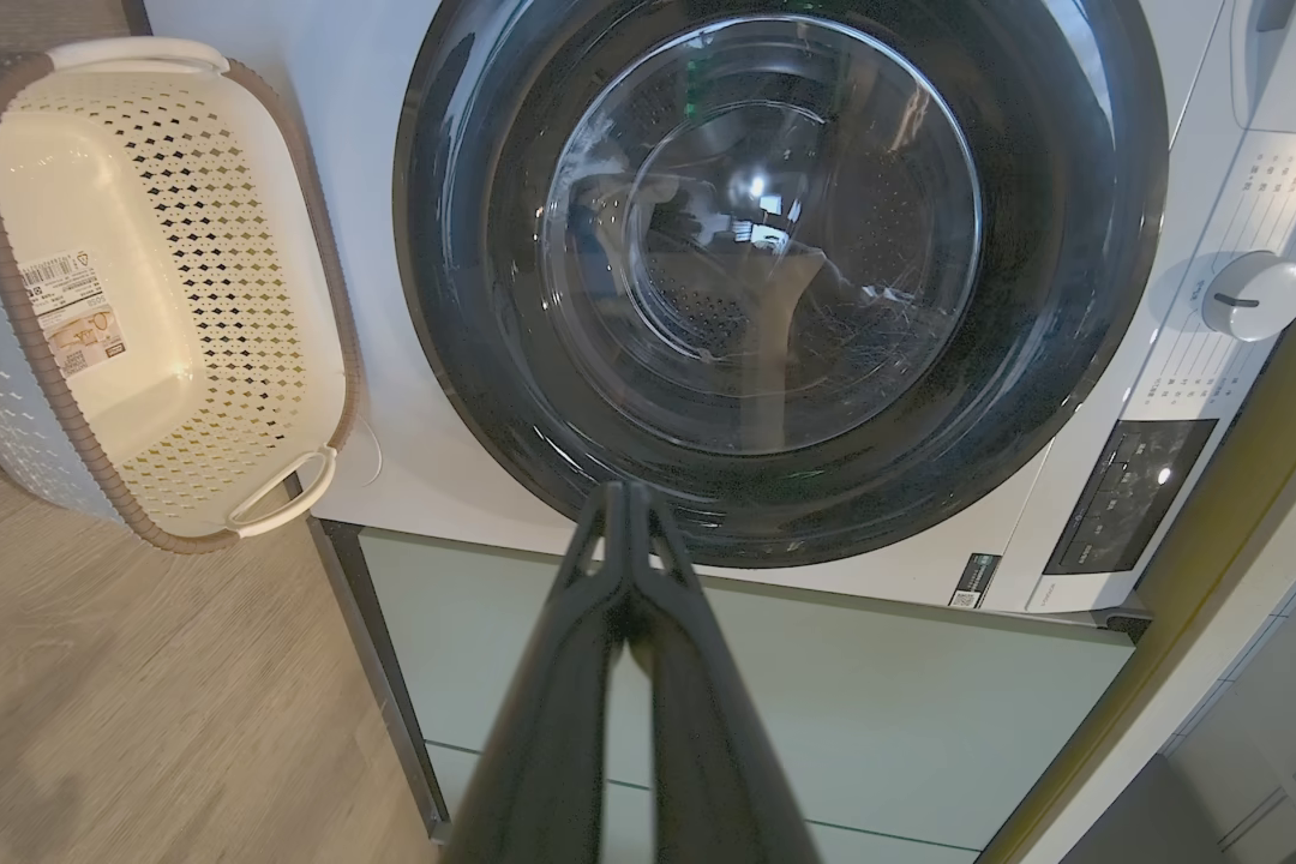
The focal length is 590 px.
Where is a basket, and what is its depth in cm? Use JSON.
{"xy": [162, 238], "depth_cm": 45.7}
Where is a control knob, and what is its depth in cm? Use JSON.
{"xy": [1253, 293], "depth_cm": 34.1}
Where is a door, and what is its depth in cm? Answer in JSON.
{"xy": [487, 359], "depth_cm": 45.4}
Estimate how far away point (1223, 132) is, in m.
0.315
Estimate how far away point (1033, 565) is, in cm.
47.0
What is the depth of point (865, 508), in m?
0.445
